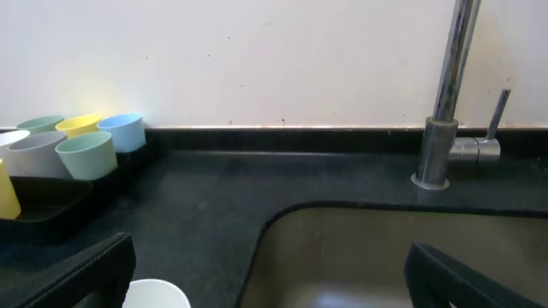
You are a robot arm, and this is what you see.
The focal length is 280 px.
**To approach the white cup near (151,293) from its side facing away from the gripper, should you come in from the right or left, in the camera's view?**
Left.

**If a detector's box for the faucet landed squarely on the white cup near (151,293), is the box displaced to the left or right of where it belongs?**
Left.

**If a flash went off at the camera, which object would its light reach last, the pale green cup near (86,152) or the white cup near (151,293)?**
The pale green cup.

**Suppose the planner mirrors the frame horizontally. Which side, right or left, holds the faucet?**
Left.

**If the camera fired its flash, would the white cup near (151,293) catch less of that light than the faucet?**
No.

